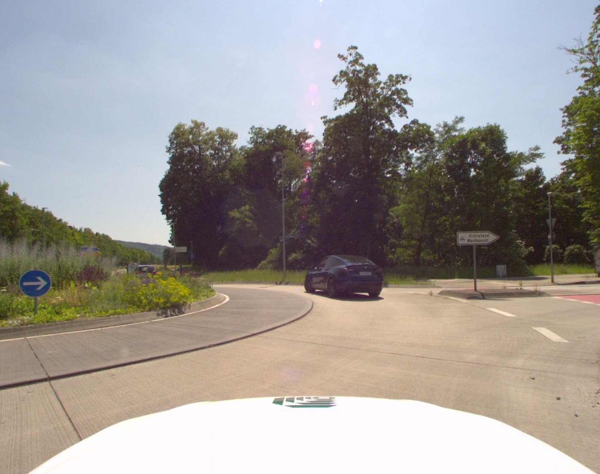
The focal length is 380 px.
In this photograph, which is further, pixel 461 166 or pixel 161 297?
pixel 461 166

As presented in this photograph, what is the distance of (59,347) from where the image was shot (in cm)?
610

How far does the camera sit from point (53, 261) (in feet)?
37.7

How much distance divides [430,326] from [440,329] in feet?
1.09

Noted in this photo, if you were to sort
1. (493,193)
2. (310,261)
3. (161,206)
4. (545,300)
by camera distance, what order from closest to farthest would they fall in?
1. (545,300)
2. (493,193)
3. (310,261)
4. (161,206)

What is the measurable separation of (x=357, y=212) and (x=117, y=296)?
25.3 m

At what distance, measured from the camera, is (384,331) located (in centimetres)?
759

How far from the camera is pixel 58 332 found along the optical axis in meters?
7.27

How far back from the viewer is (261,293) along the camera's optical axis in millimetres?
15493

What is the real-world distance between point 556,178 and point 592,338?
51855 millimetres

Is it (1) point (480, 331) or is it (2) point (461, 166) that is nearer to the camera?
(1) point (480, 331)

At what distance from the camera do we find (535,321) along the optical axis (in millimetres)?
8801

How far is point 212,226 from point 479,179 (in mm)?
36550

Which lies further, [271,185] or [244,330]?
[271,185]

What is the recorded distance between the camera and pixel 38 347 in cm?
618

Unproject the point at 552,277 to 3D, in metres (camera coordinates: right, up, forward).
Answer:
(17.23, -2.71, 26.07)

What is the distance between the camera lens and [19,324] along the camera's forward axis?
739 centimetres

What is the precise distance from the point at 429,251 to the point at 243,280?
54.1 ft

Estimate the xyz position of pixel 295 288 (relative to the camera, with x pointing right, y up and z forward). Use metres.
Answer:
(-0.27, -2.66, 20.05)

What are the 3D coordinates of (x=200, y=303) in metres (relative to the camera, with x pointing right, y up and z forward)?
(-2.83, -1.88, 10.87)

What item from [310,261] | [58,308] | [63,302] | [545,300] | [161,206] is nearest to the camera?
[58,308]

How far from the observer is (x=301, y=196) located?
139 feet

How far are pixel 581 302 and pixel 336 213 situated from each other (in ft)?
85.7
